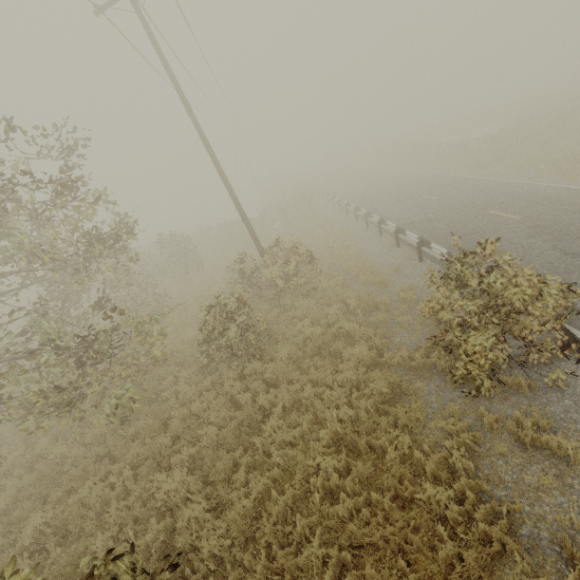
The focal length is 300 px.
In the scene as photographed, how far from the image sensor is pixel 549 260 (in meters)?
9.01

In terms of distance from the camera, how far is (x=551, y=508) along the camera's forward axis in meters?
4.39

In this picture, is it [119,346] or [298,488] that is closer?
[298,488]

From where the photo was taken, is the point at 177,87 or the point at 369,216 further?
the point at 369,216

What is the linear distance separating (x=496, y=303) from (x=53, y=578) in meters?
9.52

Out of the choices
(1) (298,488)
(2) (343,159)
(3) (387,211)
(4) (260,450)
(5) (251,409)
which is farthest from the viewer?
(2) (343,159)

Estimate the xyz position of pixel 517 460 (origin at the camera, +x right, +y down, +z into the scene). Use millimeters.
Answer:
(3675, 2758, 4978)

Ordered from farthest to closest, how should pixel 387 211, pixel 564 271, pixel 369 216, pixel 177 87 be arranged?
pixel 387 211 → pixel 369 216 → pixel 177 87 → pixel 564 271

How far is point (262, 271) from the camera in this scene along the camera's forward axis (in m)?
13.1

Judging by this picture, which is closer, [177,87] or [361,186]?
[177,87]

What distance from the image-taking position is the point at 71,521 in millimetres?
6492

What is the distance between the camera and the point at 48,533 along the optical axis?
6452 millimetres

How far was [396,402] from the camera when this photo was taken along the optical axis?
6.91m

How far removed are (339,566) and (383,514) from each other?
0.99m

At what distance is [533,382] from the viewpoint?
5658 millimetres

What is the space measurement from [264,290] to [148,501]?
863 centimetres

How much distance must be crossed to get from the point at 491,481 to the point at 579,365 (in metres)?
3.20

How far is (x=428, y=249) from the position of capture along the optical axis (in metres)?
12.4

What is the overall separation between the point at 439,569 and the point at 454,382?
2992mm

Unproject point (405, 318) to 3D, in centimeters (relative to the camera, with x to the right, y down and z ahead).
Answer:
(326, 80, 861)
